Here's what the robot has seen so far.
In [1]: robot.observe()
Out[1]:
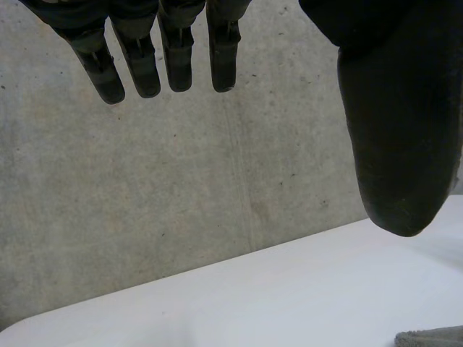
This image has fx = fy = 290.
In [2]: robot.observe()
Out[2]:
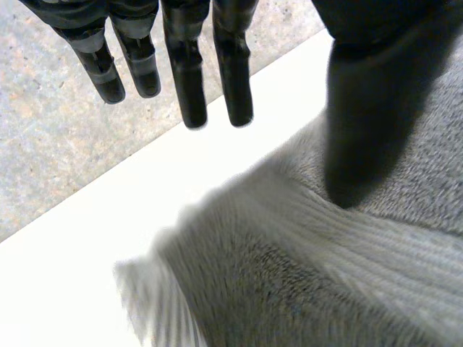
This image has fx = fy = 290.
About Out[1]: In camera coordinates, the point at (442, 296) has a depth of 443 mm.
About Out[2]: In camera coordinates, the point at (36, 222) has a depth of 443 mm.
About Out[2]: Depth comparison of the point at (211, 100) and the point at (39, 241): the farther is the point at (211, 100).
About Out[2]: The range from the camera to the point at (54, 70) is 434 mm.
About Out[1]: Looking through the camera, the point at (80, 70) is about 587 mm away.
